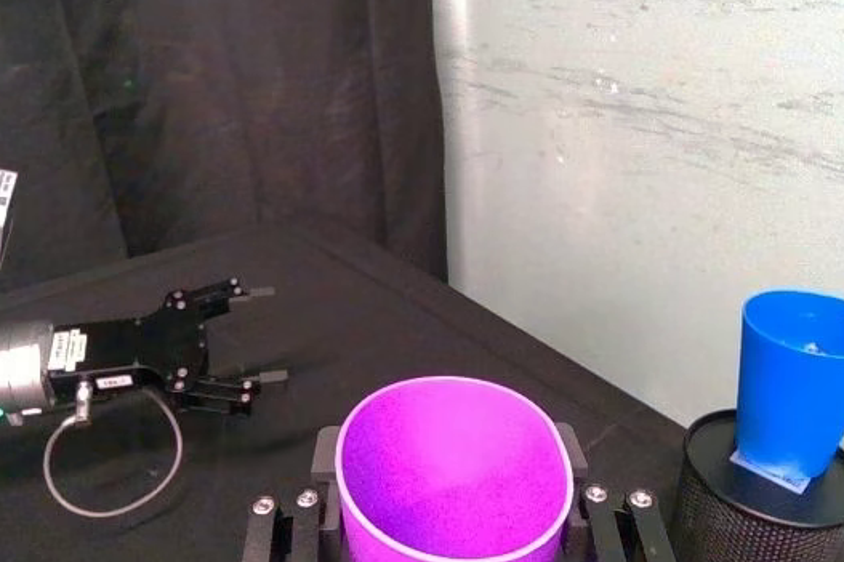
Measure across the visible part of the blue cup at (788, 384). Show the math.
Actual size: about 9.6 cm
Edges: (749, 462), (833, 296)
Apparent size = sqrt((833 - 749)^2 + (462 - 296)^2) = 186 px
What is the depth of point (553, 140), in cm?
90.1
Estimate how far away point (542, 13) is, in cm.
85.2
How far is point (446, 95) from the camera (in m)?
1.080
